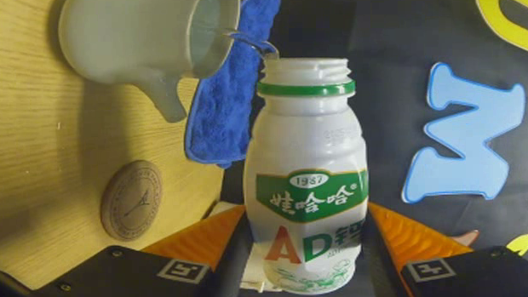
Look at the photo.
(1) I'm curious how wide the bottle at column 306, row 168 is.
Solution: My estimate is 53 millimeters.
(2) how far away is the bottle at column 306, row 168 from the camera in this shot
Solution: Its depth is about 97 millimeters.
